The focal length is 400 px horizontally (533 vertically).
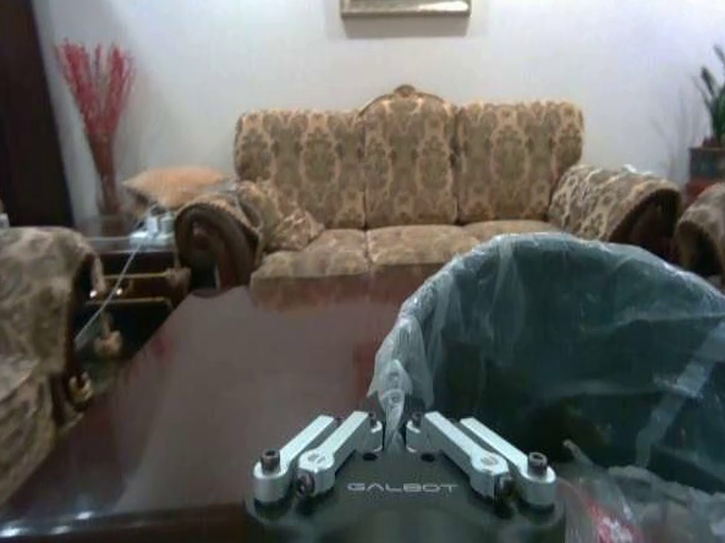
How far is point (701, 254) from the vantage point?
165.1 centimetres

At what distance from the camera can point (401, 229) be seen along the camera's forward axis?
87.85 inches

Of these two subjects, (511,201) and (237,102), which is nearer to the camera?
(511,201)

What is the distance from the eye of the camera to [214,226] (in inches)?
69.43

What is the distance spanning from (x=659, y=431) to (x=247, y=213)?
5.979ft

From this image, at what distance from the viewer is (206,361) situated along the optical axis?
0.97 meters

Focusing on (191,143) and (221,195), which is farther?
(191,143)

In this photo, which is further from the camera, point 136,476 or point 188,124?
point 188,124

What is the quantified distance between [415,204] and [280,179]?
0.79 metres

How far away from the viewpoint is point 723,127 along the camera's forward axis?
2.40m

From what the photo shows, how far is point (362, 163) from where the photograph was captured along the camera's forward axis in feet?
7.64

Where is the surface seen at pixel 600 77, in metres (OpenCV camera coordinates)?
(1.564, -0.954, 2.571)

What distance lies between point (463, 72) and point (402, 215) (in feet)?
2.81

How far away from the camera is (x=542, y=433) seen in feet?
0.90

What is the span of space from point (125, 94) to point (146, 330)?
128.2cm

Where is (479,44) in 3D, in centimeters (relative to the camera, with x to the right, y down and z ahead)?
(74.6, -108.2, 251.3)

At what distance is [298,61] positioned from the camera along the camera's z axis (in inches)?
98.50
